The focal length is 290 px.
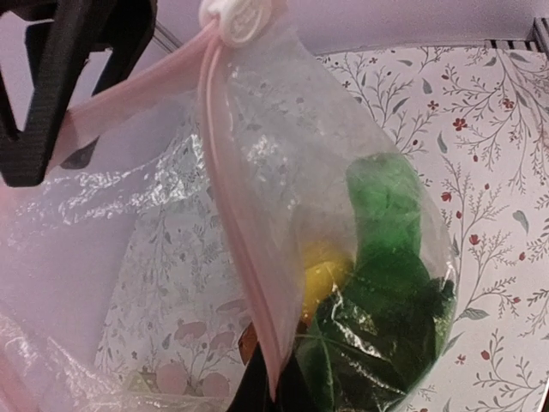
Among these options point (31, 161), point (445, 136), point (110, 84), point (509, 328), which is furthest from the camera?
point (445, 136)

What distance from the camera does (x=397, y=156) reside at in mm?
330

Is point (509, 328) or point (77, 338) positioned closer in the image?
point (509, 328)

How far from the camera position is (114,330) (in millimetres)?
511

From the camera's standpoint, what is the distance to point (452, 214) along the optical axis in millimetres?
272

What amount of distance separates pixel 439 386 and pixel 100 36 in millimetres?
368

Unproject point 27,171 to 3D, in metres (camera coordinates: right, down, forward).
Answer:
(-0.074, -0.009, 0.066)

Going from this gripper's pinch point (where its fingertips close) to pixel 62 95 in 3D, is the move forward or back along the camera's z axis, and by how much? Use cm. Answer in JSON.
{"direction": "back", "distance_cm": 3.1}

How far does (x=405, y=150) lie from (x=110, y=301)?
24.62 inches

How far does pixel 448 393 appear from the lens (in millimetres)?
206

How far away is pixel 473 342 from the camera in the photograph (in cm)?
21.4

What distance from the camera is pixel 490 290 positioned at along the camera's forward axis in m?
0.22

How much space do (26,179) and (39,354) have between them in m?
0.67

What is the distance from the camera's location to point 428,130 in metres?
0.32

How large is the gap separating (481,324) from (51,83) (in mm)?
341

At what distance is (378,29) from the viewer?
42.3 cm

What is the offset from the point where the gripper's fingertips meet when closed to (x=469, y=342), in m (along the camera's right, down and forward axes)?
(0.191, 0.084, 0.122)

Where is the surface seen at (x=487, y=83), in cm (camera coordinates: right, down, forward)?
(28.4, -15.6, 29.1)

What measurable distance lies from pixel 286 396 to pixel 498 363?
0.27m

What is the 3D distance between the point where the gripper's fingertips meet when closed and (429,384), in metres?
0.23

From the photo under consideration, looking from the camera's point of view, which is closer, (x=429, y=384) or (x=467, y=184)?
(x=429, y=384)

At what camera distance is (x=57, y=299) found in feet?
1.60

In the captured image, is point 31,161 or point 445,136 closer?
point 31,161

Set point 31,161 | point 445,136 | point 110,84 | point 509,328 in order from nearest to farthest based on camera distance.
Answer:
point 31,161 < point 110,84 < point 509,328 < point 445,136

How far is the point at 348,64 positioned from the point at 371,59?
4.0 centimetres

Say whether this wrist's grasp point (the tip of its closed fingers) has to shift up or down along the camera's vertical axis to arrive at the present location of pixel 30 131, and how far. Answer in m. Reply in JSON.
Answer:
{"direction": "up", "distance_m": 0.072}

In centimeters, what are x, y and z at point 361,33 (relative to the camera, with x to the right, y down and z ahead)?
(15.8, -29.9, 44.2)
